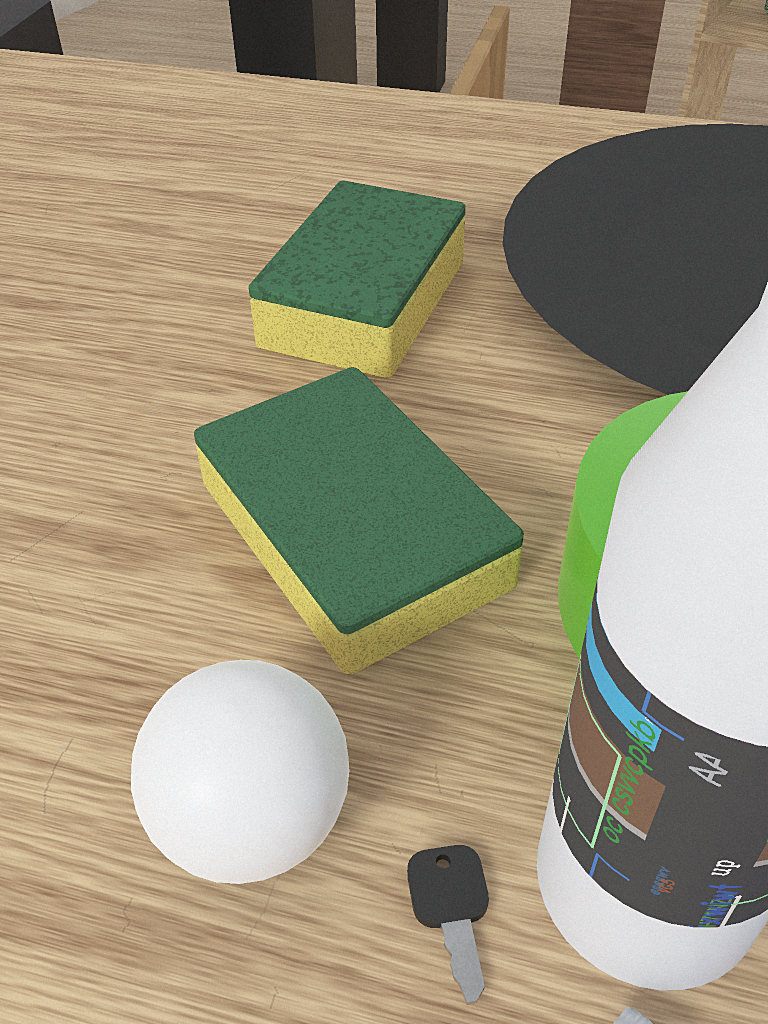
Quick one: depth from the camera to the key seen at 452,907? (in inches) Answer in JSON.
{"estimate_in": 10.2}
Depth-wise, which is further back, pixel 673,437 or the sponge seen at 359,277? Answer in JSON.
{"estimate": "sponge seen at 359,277"}
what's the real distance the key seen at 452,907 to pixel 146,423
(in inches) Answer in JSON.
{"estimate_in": 9.1}
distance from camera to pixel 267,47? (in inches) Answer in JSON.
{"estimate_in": 79.0}
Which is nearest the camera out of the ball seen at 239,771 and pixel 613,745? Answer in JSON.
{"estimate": "pixel 613,745"}
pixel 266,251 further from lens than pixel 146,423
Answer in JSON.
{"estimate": true}
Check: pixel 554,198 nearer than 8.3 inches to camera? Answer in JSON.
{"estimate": false}
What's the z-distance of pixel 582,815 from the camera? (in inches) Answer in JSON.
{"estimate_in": 8.6}
